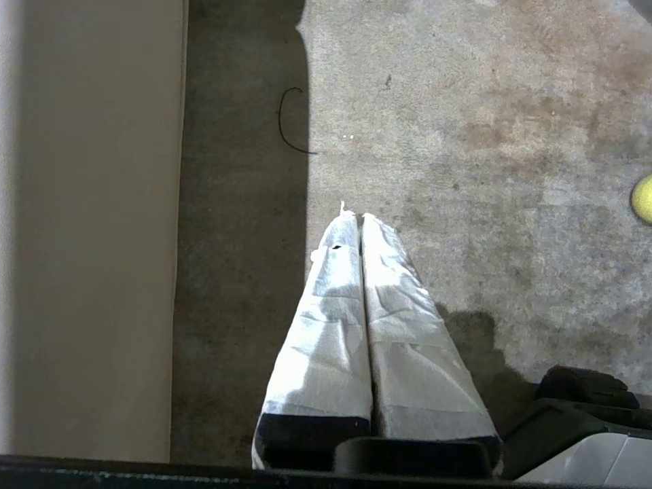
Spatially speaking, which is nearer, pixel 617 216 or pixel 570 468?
pixel 570 468

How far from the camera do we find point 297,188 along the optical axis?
0.602m

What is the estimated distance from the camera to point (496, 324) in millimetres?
606

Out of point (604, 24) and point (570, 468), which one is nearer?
point (570, 468)

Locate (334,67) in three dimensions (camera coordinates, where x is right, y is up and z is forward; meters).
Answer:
(0.011, 0.241, 0.605)

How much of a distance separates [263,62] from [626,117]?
1.647 feet

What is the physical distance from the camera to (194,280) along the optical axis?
1.955 ft

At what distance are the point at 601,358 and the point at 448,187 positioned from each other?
1.040 ft

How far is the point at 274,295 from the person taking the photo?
59.9 centimetres

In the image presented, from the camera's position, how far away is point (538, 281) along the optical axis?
1.991 feet

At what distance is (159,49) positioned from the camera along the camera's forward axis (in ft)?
1.211

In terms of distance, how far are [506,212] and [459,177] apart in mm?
80

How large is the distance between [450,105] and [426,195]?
12.7 cm

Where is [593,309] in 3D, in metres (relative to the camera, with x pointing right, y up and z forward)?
(0.368, -0.089, 0.607)

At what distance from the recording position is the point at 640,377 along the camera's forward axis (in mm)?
608

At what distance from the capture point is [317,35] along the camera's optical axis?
0.605 meters

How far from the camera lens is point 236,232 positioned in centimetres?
59.8

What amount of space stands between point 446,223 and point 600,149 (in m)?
0.234

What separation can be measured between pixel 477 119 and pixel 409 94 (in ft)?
0.324

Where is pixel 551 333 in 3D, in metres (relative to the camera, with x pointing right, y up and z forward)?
(0.310, -0.122, 0.607)
